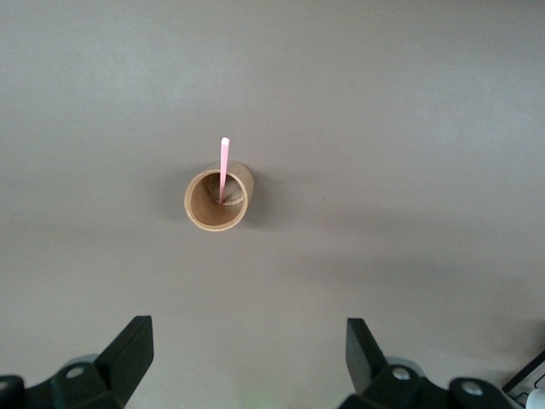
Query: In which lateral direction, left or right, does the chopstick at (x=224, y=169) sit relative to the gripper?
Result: Confirmed: left.
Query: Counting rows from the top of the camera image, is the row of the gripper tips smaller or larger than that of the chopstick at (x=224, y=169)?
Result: The row number is larger for the gripper tips.
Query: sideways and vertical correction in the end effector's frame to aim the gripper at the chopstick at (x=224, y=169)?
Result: Shift 50 millimetres left and 76 millimetres up.
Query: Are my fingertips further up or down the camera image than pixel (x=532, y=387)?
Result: In the camera image, the fingertips appear further up.
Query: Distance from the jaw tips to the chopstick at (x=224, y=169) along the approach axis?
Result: I'd say 265 millimetres.
